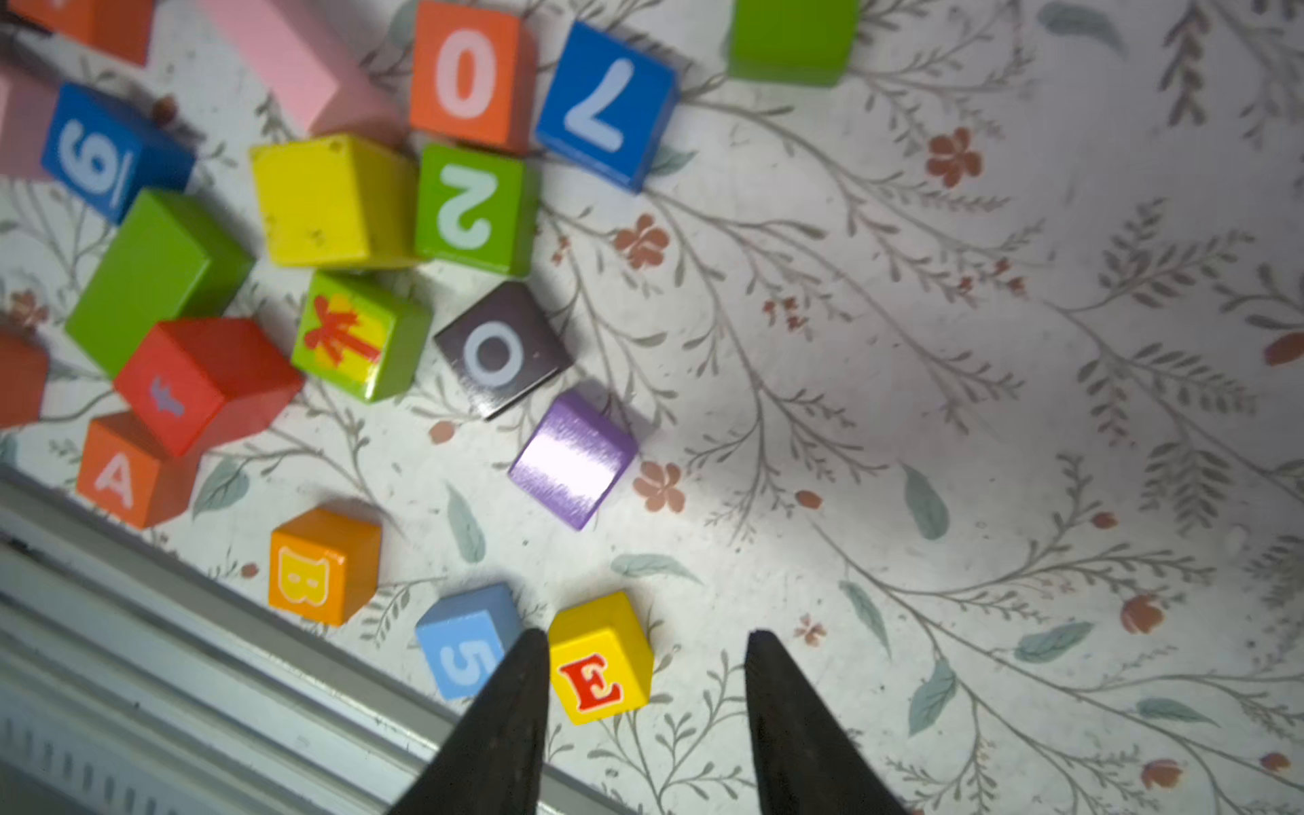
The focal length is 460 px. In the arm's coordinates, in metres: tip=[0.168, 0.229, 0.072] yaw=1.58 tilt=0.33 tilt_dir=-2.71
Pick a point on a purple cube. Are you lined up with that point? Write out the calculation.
Purple cube: pixel (577, 454)
Spot straight below the gripper: (674, 526)
Error right in the picture ≈ -0.030 m
Error up in the picture ≈ 0.028 m
Picture right, in the arm's axes = (cos(yaw), sin(yaw)) = (cos(1.58), sin(1.58)) = (-0.009, 1.000)
Picture up, in the arm's axes = (-sin(yaw), cos(yaw)) = (-1.000, -0.009)
Move = error right * picture right + error up * picture up = -0.030 * (-0.009, 1.000) + 0.028 * (-1.000, -0.009) = (-0.028, -0.030) m
Target = tip + move = (0.168, 0.229) + (-0.028, -0.030) = (0.140, 0.199) m
Length of the move = sqrt((-0.028)^2 + (-0.030)^2) = 0.041 m
Lined up (within 0.02 m)? 0.041 >= 0.02, so no
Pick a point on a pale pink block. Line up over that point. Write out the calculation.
Pale pink block: pixel (282, 38)
Spot straight below the gripper: (674, 526)
Error right in the picture ≈ -0.098 m
Error up in the picture ≈ 0.131 m
Picture right, in the arm's axes = (cos(yaw), sin(yaw)) = (cos(1.58), sin(1.58)) = (-0.009, 1.000)
Picture up, in the arm's axes = (-sin(yaw), cos(yaw)) = (-1.000, -0.009)
Move = error right * picture right + error up * picture up = -0.098 * (-0.009, 1.000) + 0.131 * (-1.000, -0.009) = (-0.130, -0.099) m
Target = tip + move = (0.168, 0.229) + (-0.130, -0.099) = (0.038, 0.130) m
Length of the move = sqrt((-0.130)^2 + (-0.099)^2) = 0.163 m
Lined up before the move (within 0.02 m)? 0.163 >= 0.02, so no
